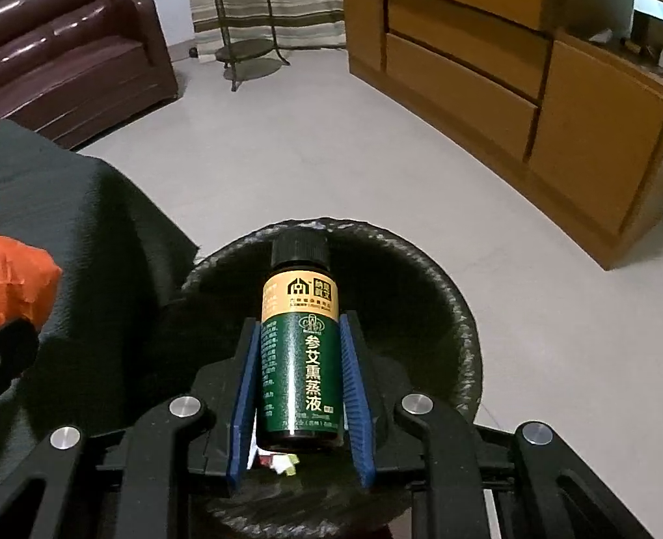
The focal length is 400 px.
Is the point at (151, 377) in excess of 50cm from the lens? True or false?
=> false
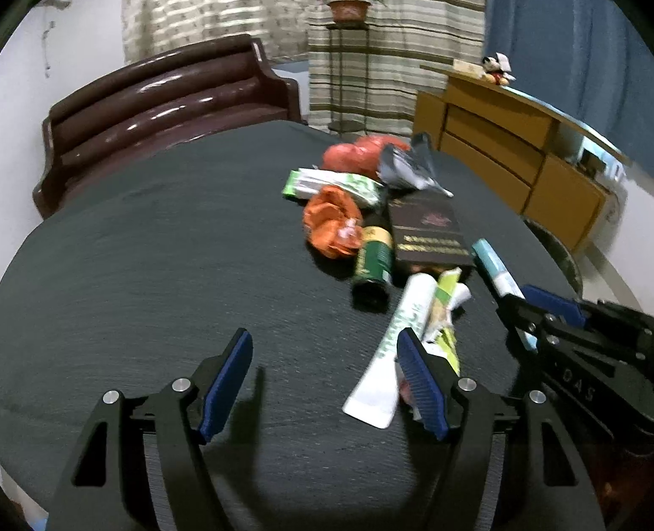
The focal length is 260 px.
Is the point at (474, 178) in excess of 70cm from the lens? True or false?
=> false
